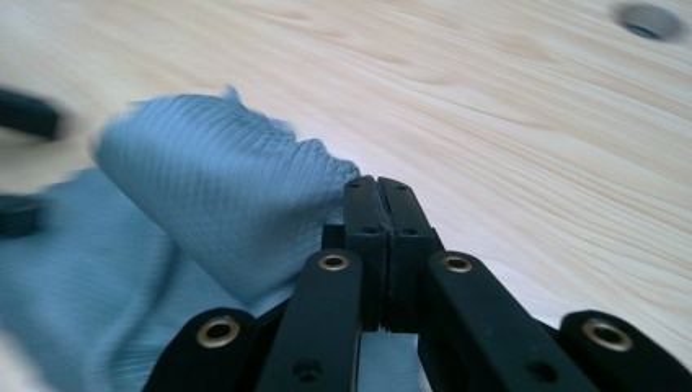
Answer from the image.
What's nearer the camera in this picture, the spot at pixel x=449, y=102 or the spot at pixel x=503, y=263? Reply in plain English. Should be the spot at pixel x=503, y=263.
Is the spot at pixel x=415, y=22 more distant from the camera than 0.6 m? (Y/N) N.
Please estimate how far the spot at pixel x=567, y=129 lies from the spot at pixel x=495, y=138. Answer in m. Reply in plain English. Straight line: 0.045 m.
